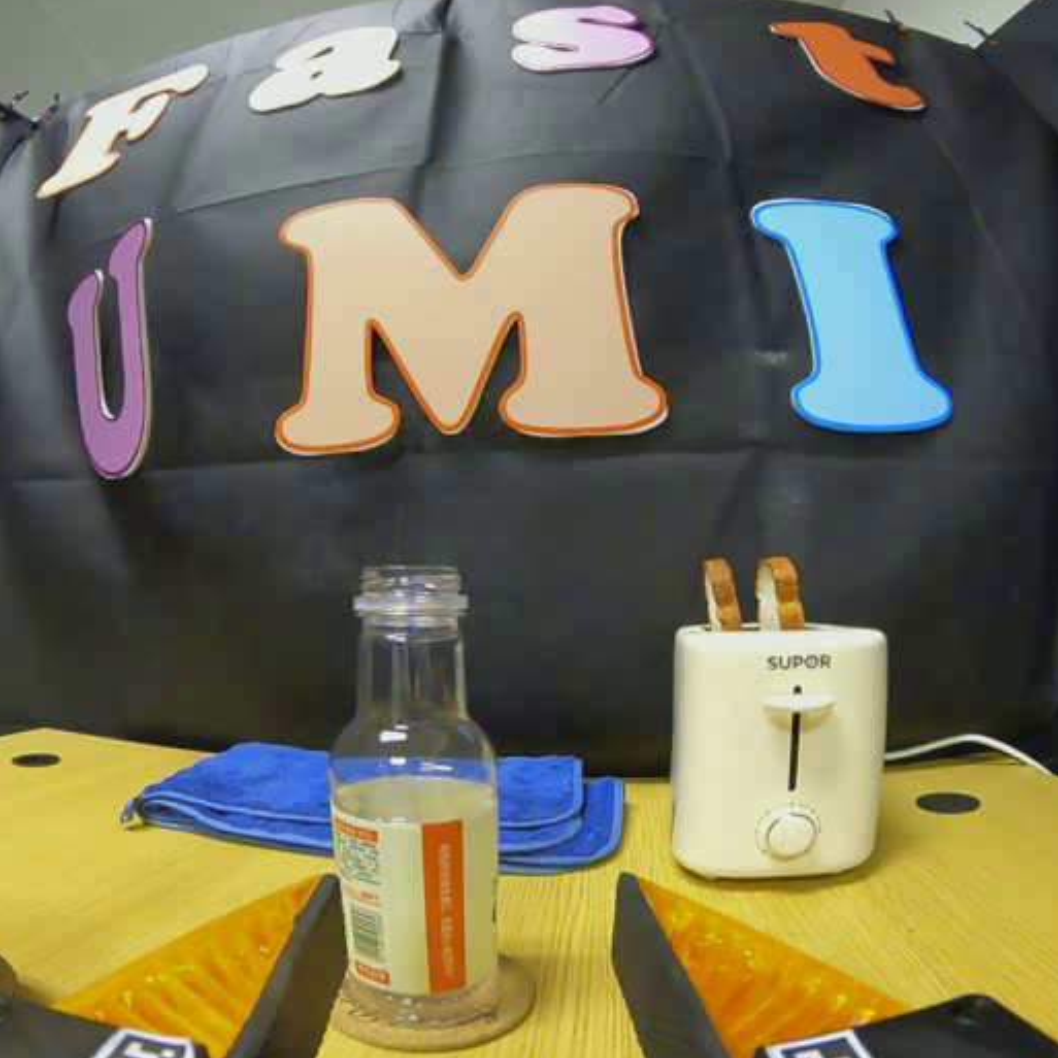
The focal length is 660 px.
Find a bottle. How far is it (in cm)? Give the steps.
Position in the image: (413, 811)
Opposite edges: (330, 801), (495, 790)
Size in pixels = sqrt((495 - 330)^2 + (801 - 790)^2) = 165 px
True size: about 5.8 cm
Distance = focal length * true size / size in pixels = 660 * 5.8 / 165 = 23.2 cm
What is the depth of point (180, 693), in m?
0.696
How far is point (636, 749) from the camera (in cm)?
62.2
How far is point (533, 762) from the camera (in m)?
0.590
